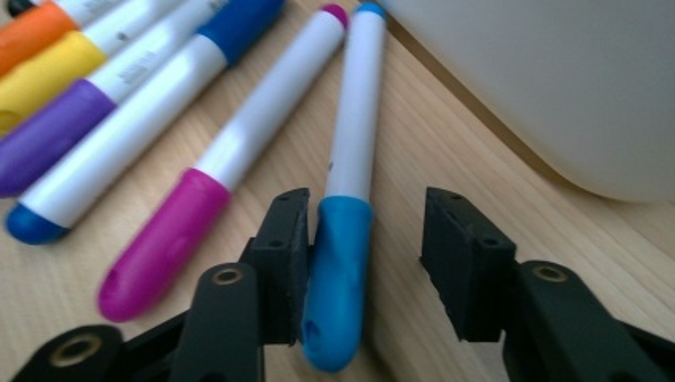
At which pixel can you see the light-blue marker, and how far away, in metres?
(351, 159), 0.113 metres

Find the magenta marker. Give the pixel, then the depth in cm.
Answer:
(239,159), 11.1 cm

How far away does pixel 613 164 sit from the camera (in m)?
0.104

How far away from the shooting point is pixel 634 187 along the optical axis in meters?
0.107

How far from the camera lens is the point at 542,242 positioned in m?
0.116

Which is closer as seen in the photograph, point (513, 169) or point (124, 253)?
point (124, 253)

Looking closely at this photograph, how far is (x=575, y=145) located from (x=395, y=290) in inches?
2.89

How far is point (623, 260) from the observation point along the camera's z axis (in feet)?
0.372

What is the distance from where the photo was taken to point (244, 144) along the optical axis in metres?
0.113

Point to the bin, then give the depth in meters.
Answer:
[557,78], 0.100 meters

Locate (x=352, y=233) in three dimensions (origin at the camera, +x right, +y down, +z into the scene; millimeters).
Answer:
(4, 11, 94)

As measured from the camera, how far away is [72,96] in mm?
117

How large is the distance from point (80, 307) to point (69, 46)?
9.3 centimetres

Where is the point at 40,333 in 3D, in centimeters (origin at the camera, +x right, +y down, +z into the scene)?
(-8.8, 4.2, 10.2)

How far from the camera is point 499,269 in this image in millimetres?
68

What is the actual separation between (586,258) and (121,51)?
0.181 metres

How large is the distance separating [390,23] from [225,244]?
11.7 cm

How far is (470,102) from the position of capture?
13.7cm

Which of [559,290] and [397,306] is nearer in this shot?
[559,290]
